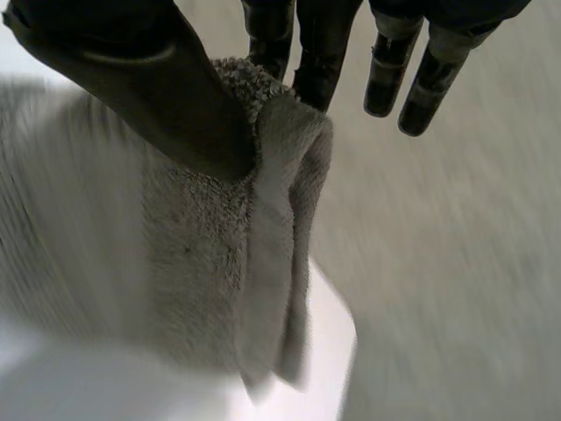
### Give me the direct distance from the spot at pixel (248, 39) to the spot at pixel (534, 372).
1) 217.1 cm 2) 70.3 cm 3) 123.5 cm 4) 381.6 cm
2)

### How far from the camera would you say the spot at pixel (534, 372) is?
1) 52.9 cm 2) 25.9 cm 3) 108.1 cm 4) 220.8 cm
1)

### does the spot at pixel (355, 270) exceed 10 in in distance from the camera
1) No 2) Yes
2)

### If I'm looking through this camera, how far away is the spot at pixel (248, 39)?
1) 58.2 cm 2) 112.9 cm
1)

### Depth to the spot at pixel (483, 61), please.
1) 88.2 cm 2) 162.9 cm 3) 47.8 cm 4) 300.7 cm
3)

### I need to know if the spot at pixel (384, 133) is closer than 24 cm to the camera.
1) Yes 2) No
2)

